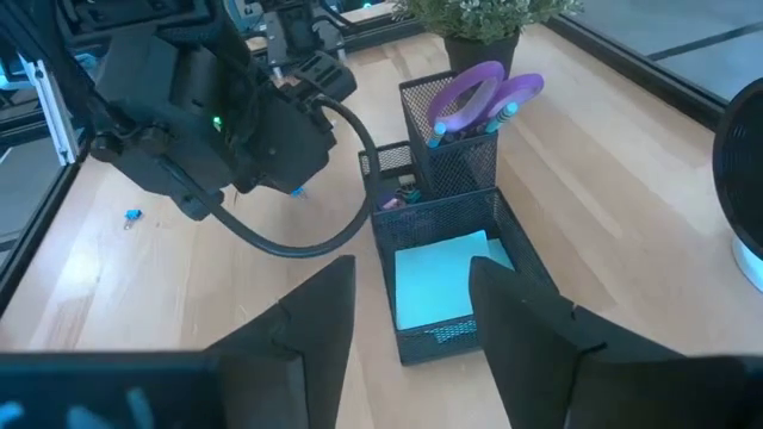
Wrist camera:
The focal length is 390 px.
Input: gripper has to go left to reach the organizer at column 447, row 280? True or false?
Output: False
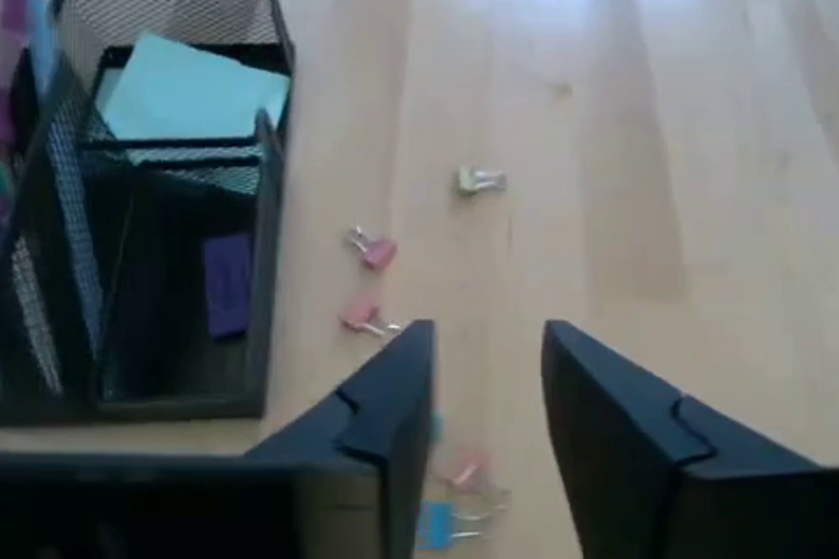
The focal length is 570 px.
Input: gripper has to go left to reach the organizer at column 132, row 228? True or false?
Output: True
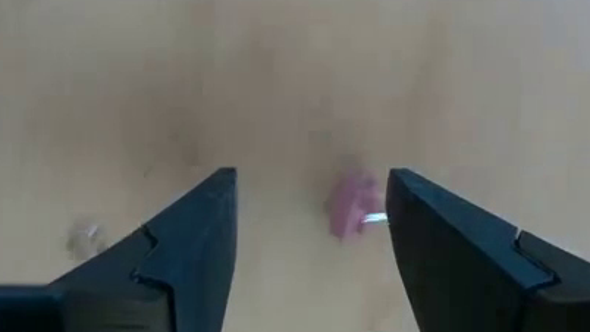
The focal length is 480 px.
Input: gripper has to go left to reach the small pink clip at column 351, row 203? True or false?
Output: False
